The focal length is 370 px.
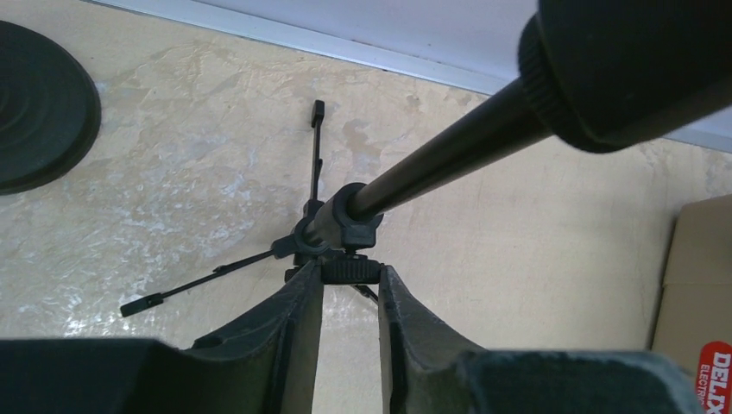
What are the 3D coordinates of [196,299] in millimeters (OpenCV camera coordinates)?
(-118, 60, 249)

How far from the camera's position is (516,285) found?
0.337 m

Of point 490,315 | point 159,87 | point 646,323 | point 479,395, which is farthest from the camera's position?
point 646,323

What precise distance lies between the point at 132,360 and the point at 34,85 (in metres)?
0.285

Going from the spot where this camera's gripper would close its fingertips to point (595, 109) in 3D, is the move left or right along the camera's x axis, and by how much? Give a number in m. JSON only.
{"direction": "right", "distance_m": 0.032}

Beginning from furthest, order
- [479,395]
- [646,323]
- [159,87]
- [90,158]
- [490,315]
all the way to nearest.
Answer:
[646,323] > [490,315] > [159,87] > [90,158] > [479,395]

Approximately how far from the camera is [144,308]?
23.5cm

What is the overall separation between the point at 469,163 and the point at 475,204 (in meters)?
0.281

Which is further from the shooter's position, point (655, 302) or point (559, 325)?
point (655, 302)

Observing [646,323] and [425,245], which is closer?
[425,245]

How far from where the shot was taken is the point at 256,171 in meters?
0.277

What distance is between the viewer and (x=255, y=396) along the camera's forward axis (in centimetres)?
5.4

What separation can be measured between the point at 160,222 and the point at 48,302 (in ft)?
0.248

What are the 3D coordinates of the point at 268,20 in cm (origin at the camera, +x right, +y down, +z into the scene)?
(-8.7, -16.1, 31.2)

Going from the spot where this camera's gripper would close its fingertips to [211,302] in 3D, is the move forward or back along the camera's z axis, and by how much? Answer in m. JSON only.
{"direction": "forward", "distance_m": 0.103}

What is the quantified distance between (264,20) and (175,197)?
0.167m

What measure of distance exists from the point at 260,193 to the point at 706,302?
1.352 feet

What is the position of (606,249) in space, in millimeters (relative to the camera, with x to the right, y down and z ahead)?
(244, 41, 382)

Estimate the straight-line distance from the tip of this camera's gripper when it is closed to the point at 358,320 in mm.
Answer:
148

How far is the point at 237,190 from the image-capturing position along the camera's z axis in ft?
0.886

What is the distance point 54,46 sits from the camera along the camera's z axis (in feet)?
0.773

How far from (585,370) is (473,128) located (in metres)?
0.040

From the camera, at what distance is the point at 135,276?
23.9 cm

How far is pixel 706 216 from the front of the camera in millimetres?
383

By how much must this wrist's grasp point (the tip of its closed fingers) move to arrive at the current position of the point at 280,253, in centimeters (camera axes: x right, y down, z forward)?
(-4.5, 0.1, 6.8)

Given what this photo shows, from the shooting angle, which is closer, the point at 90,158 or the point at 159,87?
the point at 90,158

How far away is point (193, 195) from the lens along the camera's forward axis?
26.0 centimetres
